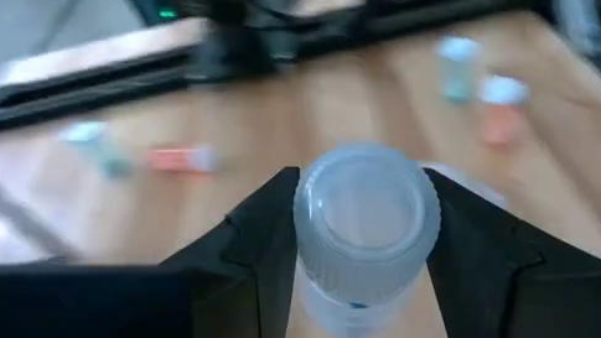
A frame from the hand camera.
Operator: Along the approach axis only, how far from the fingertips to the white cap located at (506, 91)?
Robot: 204 millimetres
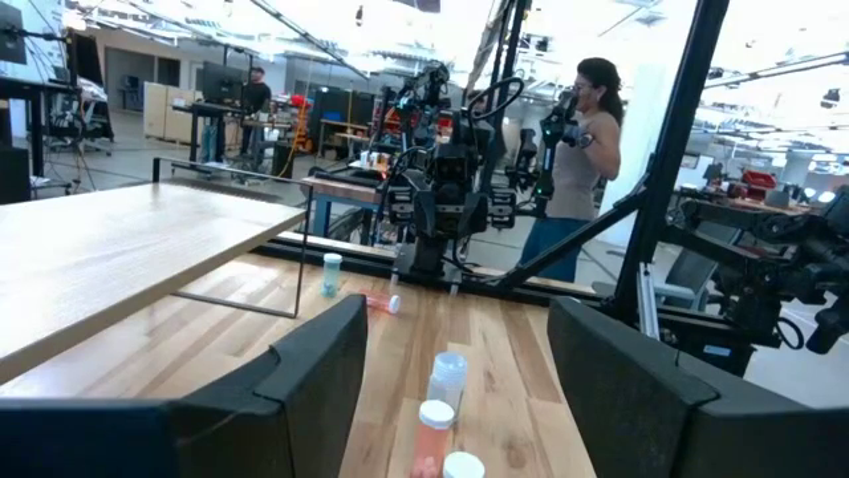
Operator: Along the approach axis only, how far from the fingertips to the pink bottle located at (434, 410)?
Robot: 164 millimetres
